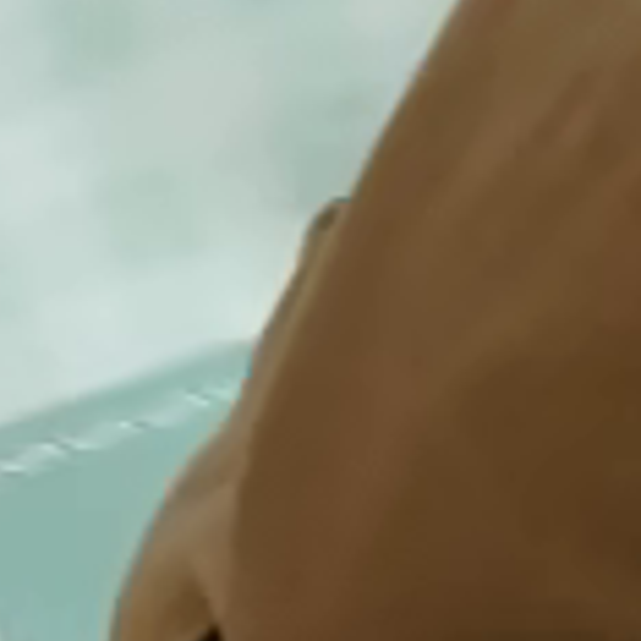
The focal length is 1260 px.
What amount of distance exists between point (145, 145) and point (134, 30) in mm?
45

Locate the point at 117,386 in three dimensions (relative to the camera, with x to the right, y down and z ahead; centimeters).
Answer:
(-8.6, 2.8, 52.8)

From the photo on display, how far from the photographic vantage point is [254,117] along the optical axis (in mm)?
500

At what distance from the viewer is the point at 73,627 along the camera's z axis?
550 millimetres

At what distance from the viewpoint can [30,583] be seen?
55.2cm

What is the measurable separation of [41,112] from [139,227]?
0.063 meters

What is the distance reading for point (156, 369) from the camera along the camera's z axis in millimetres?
523

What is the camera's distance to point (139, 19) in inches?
19.87

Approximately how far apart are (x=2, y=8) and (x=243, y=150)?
0.117 m

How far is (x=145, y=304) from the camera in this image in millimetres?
520

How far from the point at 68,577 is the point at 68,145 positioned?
0.189 meters

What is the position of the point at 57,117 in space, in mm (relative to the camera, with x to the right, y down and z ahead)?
(-108, -83, 519)

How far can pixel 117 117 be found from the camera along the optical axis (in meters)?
0.513

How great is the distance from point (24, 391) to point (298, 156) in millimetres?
159

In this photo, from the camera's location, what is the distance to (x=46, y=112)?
1.705 feet

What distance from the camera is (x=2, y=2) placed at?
0.517 m

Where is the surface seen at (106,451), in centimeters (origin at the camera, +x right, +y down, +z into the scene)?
(-9.2, 5.7, 53.4)

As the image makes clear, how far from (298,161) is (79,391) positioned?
0.137 metres
